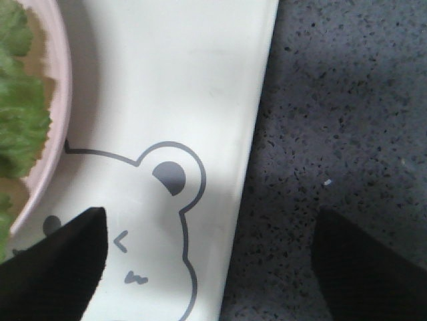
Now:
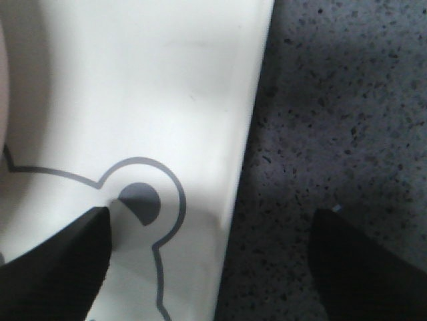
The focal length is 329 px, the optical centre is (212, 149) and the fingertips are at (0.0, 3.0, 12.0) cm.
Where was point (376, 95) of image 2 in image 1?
[359, 91]
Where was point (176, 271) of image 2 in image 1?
[198, 231]
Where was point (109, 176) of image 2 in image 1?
[145, 156]
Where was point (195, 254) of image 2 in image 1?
[213, 218]
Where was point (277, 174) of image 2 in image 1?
[279, 155]
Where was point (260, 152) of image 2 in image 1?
[265, 137]
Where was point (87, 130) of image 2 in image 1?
[128, 121]
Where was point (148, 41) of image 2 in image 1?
[176, 50]
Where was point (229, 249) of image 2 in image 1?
[240, 215]
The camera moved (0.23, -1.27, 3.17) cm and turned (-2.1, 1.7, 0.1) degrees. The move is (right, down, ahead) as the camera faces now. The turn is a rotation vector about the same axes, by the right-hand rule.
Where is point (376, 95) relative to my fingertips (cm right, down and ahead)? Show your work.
Match in image 1: (359, 91)
Lens distortion: small
Corrected for the turn = (359, 91) rotated by (2.1, -1.7, -0.1) degrees = (348, 79)
Disparity in x = 348 - 376 = -28 px
Pixels from centre = 348 - 212 = 136 px
Depth = (focal length * move right - pixels from centre * move ahead) / disparity = (329 * 0.23 - 136 * 3.17) / (-28) = (75.67 - 431.12) / (-28) = -355.45 / (-28) = 12.7 cm
Right of the camera = (x - centre x) * depth / focal length = (376 - 212) * 12.7 / 329 = 6.3 cm
Down from the camera = (y - centre y) * depth / focal length = (95 - 149) * 12.7 / 329 = -2.1 cm
Offset = (right, down, depth) - fingertips = (6.3, -2.1, 12.7) - (0.0, 3.0, 12.0) = (6.3, -5.1, 0.7) cm
Would the fingertips close on that exact spot? no
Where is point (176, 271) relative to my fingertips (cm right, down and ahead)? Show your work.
Match in image 1: (198, 231)
Lens distortion: small
Corrected for the turn = (198, 231) rotated by (2.1, -1.7, -0.1) degrees = (188, 218)
Disparity in y = 218 - 271 = -53 px
Pixels from centre = 218 - 149 = 69 px
Depth = (focal length * move down - pixels from centre * move ahead) / disparity = (329 * (-1.27) - 69 * 3.17) / (-53) = (-417.83 - 218.73) / (-53) = -636.56 / (-53) = 12.0 cm
Right of the camera = (x - centre x) * depth / focal length = (176 - 212) * 12.0 / 329 = -1.3 cm
Down from the camera = (y - centre y) * depth / focal length = (271 - 149) * 12.0 / 329 = 4.4 cm
Offset = (right, down, depth) - fingertips = (-1.3, 4.4, 12.0) - (0.0, 3.0, 12.0) = (-1.3, 1.4, 0.0) cm
Would the fingertips close on that exact spot? maybe
